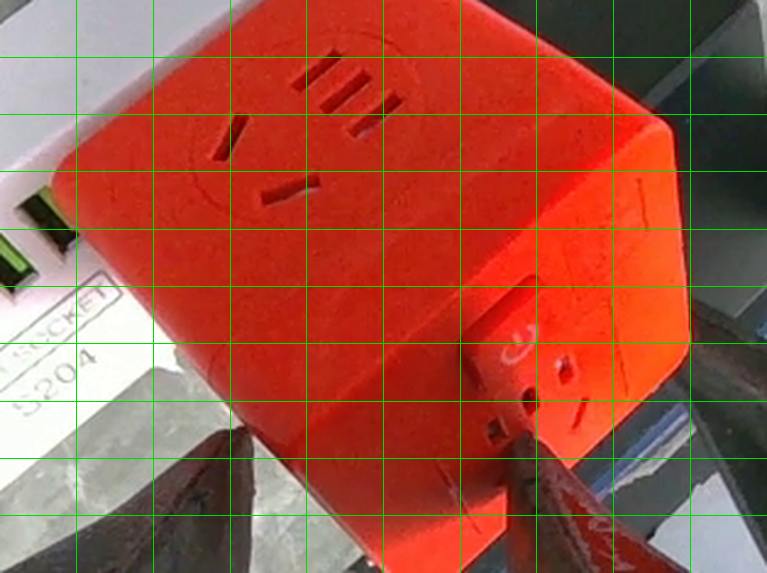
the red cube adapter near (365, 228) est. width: 8 cm.
